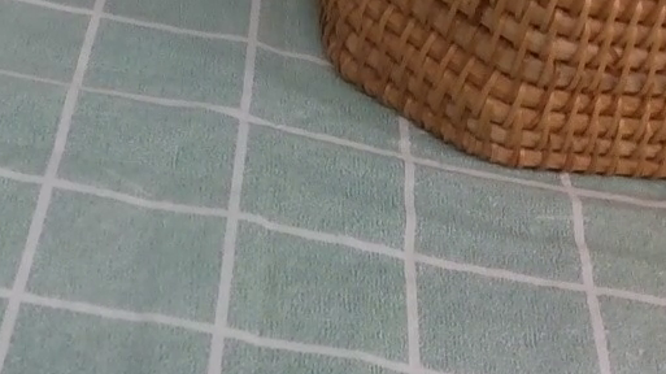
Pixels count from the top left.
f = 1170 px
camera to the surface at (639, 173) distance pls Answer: approximately 35.1 centimetres
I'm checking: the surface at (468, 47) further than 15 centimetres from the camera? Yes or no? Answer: yes
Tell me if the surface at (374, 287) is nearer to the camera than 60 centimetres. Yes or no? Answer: yes
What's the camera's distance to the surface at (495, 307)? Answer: approximately 29.5 centimetres
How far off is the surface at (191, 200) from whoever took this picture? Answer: approximately 29.4 centimetres
